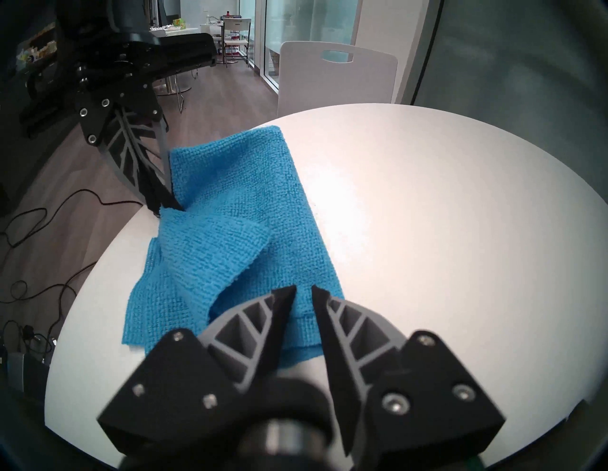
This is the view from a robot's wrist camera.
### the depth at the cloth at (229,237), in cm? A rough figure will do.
roughly 13 cm

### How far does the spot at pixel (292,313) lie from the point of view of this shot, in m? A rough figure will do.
roughly 0.12 m

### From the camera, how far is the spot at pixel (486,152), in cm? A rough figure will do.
roughly 31 cm

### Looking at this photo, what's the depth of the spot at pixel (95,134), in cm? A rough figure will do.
roughly 12 cm

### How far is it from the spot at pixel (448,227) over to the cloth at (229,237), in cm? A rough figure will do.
roughly 17 cm

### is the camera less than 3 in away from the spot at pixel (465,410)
yes

